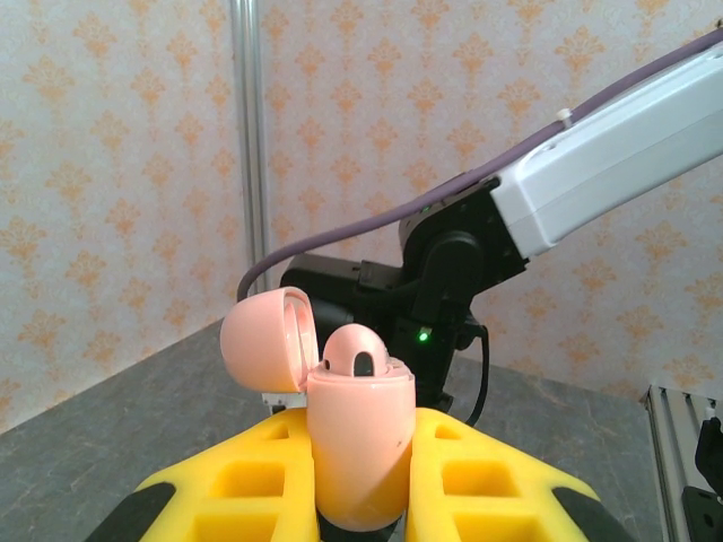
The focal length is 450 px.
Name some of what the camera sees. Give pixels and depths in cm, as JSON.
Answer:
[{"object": "open pink charging case", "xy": [355, 435], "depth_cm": 7.3}, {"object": "pink bud", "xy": [359, 352], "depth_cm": 7.8}]

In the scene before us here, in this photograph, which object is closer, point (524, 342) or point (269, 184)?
point (524, 342)

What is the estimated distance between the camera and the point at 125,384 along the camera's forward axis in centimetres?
63.9

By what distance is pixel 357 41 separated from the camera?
0.723m

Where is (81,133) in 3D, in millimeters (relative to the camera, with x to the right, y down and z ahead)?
(-369, -186, 592)

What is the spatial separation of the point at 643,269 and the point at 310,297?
0.550m

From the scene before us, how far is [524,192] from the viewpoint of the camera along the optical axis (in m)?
0.247

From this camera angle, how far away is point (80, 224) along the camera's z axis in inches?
24.10

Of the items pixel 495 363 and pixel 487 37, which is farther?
pixel 495 363

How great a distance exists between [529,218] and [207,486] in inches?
9.08

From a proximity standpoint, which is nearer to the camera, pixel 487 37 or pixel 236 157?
pixel 487 37

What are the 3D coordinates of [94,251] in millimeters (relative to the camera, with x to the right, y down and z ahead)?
(-377, -30, 635)

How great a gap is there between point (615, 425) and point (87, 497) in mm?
626

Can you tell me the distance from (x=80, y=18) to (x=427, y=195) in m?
0.565

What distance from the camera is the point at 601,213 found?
255 millimetres

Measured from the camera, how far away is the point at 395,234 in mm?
790

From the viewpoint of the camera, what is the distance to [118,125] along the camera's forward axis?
0.635 meters

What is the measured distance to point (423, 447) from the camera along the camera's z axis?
0.236ft
